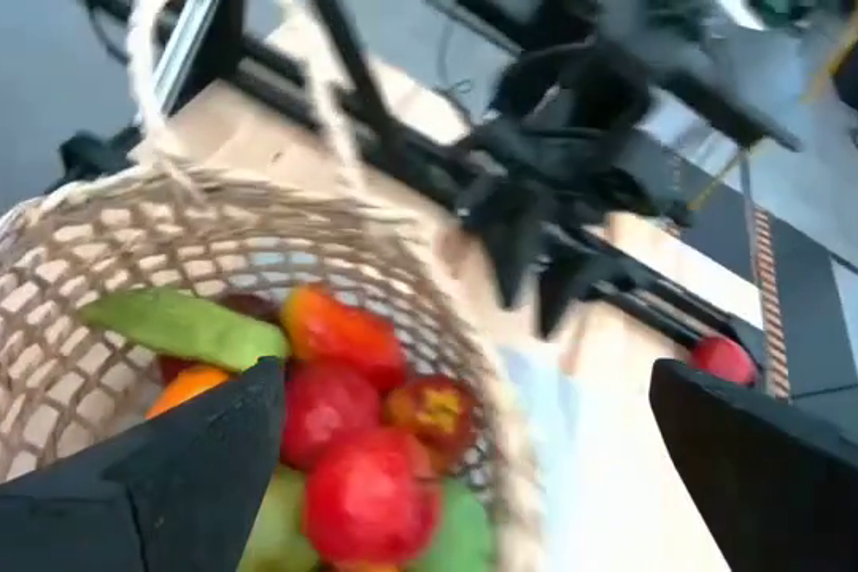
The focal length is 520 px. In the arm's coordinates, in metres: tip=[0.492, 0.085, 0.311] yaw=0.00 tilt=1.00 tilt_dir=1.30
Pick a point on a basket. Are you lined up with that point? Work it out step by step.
Basket: at (38, 383)
Spot straight below the gripper: (290, 535)
Offset right in the picture ≈ -0.151 m
Offset up in the picture ≈ 0.071 m
Picture right, in the arm's axes = (cos(yaw), sin(yaw)) = (cos(0.00), sin(0.00)) = (1.000, 0.000)
Picture up, in the arm's axes = (-sin(yaw), cos(yaw)) = (0.000, 1.000)
Move = offset right · picture right + offset up · picture up = -0.151 · (1.000, 0.000) + 0.071 · (0.000, 1.000) = (-0.151, 0.071) m
New position = tip + move = (0.492, 0.085) + (-0.151, 0.071) = (0.341, 0.156) m
Distance to move = √((-0.151)² + 0.071²) = 0.167 m
Lined up (within 0.02 m)? 0.167 ≥ 0.02, so no
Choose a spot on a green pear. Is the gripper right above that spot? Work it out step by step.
Green pear: at (278, 548)
Spot straight below the gripper: (290, 535)
Offset right in the picture ≈ -0.005 m
Offset up in the picture ≈ -0.007 m
Picture right, in the arm's axes = (cos(yaw), sin(yaw)) = (cos(0.00), sin(0.00)) = (1.000, 0.000)
Picture up, in the arm's axes = (-sin(yaw), cos(yaw)) = (0.000, 1.000)
Move = offset right · picture right + offset up · picture up = -0.005 · (1.000, 0.000) + (-0.007) · (0.000, 1.000) = (-0.005, -0.007) m
New position = tip + move = (0.492, 0.085) + (-0.005, -0.007) = (0.487, 0.078) m
Distance to move = √((-0.005)² + (-0.007)²) = 0.009 m
Lined up (within 0.02 m)? 0.009 < 0.02, so yes
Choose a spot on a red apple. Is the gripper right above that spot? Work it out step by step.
Red apple: at (374, 493)
Spot straight below the gripper: (290, 535)
Offset right in the picture ≈ 0.036 m
Offset up in the picture ≈ 0.018 m
Picture right, in the arm's axes = (cos(yaw), sin(yaw)) = (cos(0.00), sin(0.00)) = (1.000, 0.000)
Picture up, in the arm's axes = (-sin(yaw), cos(yaw)) = (0.000, 1.000)
Move = offset right · picture right + offset up · picture up = 0.036 · (1.000, 0.000) + 0.018 · (0.000, 1.000) = (0.036, 0.018) m
New position = tip + move = (0.492, 0.085) + (0.036, 0.018) = (0.528, 0.103) m
Distance to move = √(0.036² + 0.018²) = 0.040 m
Lined up (within 0.02 m)? 0.040 ≥ 0.02, so no
